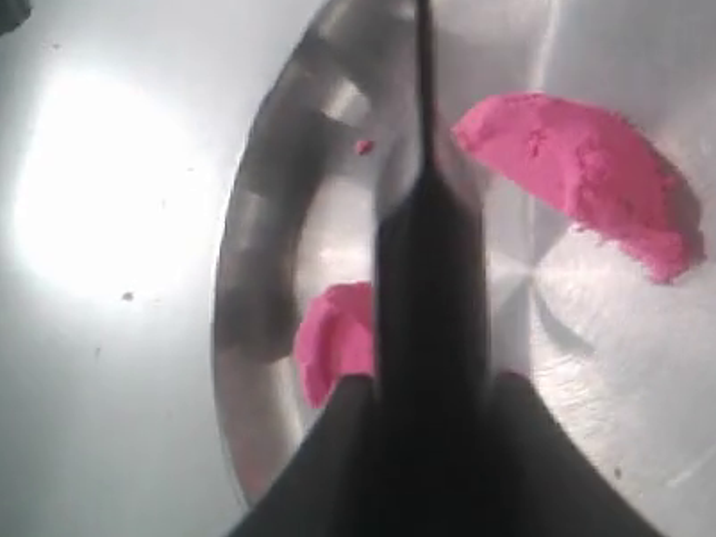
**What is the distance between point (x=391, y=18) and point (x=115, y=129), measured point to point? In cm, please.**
18.8cm

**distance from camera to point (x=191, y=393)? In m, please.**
0.366m

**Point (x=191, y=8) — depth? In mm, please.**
429mm

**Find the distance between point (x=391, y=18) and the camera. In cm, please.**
32.1cm

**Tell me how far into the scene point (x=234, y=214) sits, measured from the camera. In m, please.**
0.347m

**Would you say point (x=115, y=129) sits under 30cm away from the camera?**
no

